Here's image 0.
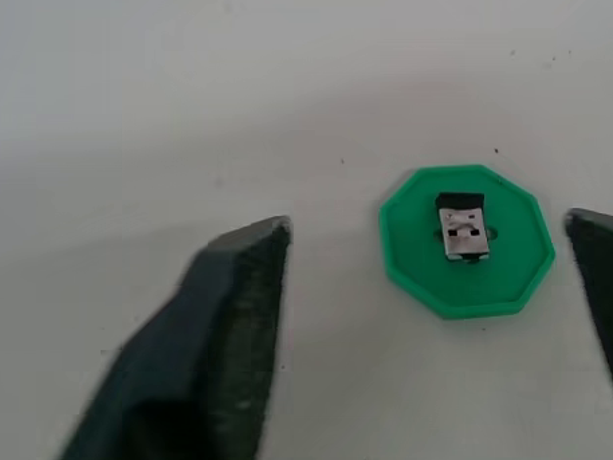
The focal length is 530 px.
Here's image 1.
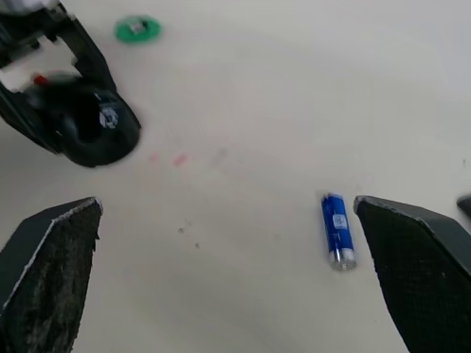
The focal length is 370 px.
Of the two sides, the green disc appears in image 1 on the left.
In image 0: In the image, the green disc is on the right.
